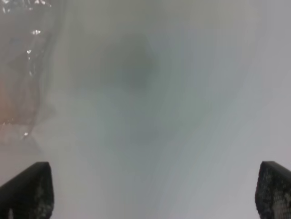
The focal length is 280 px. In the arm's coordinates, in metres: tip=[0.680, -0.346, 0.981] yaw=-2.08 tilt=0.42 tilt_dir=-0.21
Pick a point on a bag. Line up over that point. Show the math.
Bag: pixel (22, 68)
Going straight down, the gripper lands at: (165, 134)
Error right in the image ~ -0.180 m
Error up in the image ~ 0.083 m
Image right, in the arm's axes = (cos(yaw), sin(yaw)) = (cos(-2.08), sin(-2.08)) = (-0.487, -0.873)
Image up, in the arm's axes = (-sin(yaw), cos(yaw)) = (0.873, -0.487)
Move = error right * image right + error up * image up = -0.180 * (-0.487, -0.873) + 0.083 * (0.873, -0.487) = (0.160, 0.117) m
Goal = tip + move = (0.680, -0.346) + (0.160, 0.117) = (0.840, -0.229) m
Length of the move = sqrt(0.160**2 + 0.117**2) = 0.198 m
Lined up already (within 0.02 m)? 0.198 >= 0.02, so no
